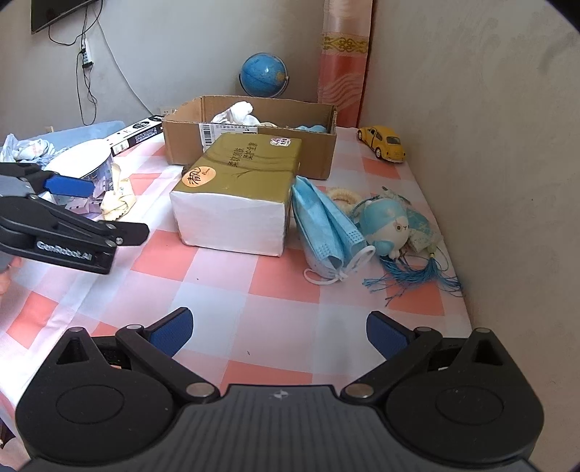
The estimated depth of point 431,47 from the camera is 280 millimeters.
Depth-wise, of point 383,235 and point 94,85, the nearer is point 383,235.
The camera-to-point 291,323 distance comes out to 190 millimeters.
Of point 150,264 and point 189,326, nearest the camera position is point 189,326.
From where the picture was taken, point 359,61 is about 700 millimeters away.
